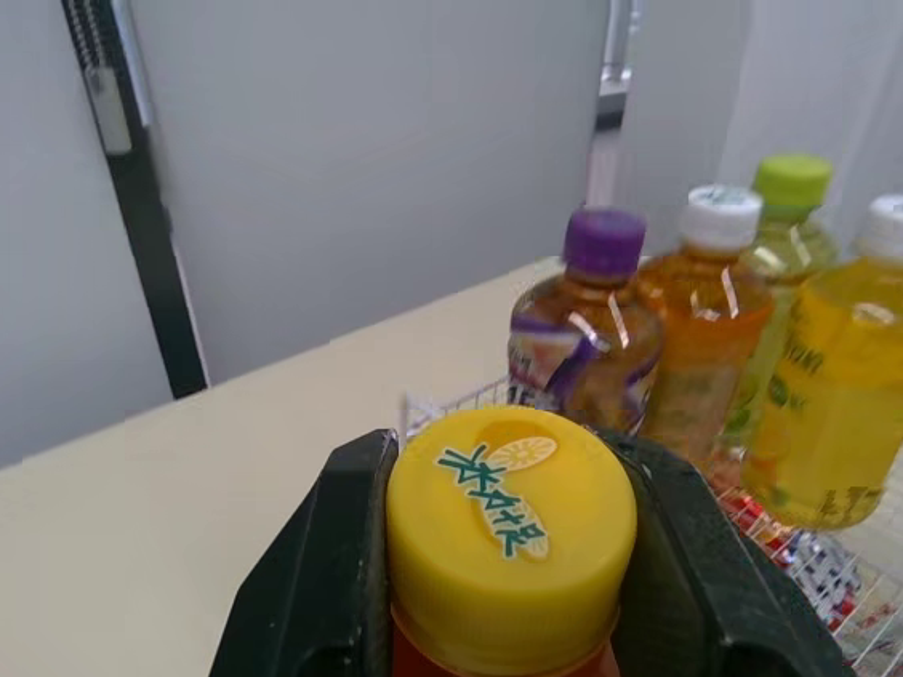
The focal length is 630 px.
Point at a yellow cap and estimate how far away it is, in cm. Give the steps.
Position in the image: (513, 503)
Edges: (388, 545), (633, 545)
Apparent span = 633 − 388 = 245 px
True span ≈ 2.9 cm
Depth = focal length × true span / apparent span = 630 × 2.9 / 245 = 7.5 cm
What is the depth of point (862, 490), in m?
0.298
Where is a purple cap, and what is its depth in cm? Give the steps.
Position in the image: (604, 239)
Edges: (568, 234), (641, 248)
Apparent span = √((641 − 568)² + (248 − 234)²) = 74 px
True span ≈ 2.9 cm
Depth = focal length × true span / apparent span = 630 × 2.9 / 74 = 24.7 cm
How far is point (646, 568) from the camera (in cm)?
7.2
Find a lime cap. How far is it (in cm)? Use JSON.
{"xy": [790, 180], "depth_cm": 28.4}
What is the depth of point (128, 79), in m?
0.613
